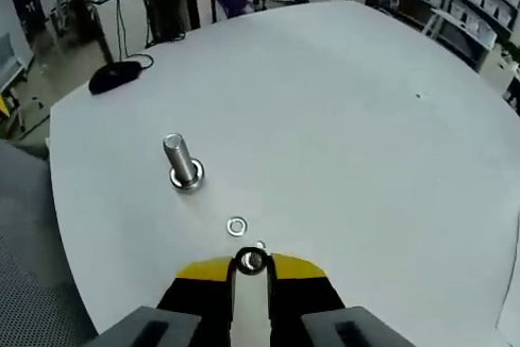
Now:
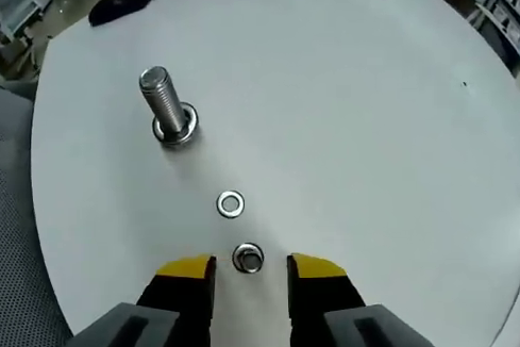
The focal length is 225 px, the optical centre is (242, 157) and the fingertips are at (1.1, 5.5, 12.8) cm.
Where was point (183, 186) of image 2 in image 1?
[197, 221]
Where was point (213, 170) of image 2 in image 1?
[219, 205]
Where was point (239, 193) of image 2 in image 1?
[242, 218]
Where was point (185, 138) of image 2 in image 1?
[195, 184]
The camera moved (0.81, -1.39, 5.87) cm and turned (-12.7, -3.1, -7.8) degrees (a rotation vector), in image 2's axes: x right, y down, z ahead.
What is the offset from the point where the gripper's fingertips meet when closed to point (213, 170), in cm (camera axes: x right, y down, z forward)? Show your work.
Match in image 1: (219, 205)
Lens distortion: small
With the camera's turn undone = (219, 205) rotated by (12.7, 3.1, 7.8) degrees = (229, 152)
Parallax in y = 152 − 170 = -18 px
Pixels from centre = 152 − 157 = -5 px
Depth = (focal length × move down − pixels from centre × move ahead) / parallax = (225 × (-1.39) − (-5) × 5.87) / (-18) = (-312.75 − (-29.35)) / (-18) = -283.4 / (-18) = 15.7 cm
Right of the camera = (x − centre x) × depth / focal length = (213 − 242) × 15.7 / 225 = -2.0 cm
Down from the camera = (y − centre y) × depth / focal length = (170 − 157) × 15.7 / 225 = 0.9 cm
Offset = (right, down, depth) − fingertips = (-2.0, 0.9, 15.7) − (1.1, 5.5, 12.8) = (-3.1, -4.6, 2.9) cm
Is that point where the fingertips would close? no
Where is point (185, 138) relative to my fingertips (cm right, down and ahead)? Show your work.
Match in image 1: (195, 184)
Lens distortion: small
With the camera's turn undone = (195, 184) rotated by (12.7, 3.1, 7.8) degrees = (208, 128)
Parallax in x = 208 − 185 = 23 px
Pixels from centre = 208 − 242 = -34 px
Depth = (focal length × move right − pixels from centre × move ahead) / parallax = (225 × 0.81 − (-34) × 5.87) / 23 = (182.25 − (-199.58)) / 23 = 381.83 / 23 = 16.6 cm
Right of the camera = (x − centre x) × depth / focal length = (185 − 242) × 16.6 / 225 = -4.2 cm
Down from the camera = (y − centre y) × depth / focal length = (138 − 157) × 16.6 / 225 = -1.4 cm
Offset = (right, down, depth) − fingertips = (-4.2, -1.4, 16.6) − (1.1, 5.5, 12.8) = (-5.3, -6.9, 3.8) cm
Is that point where the fingertips would close? no
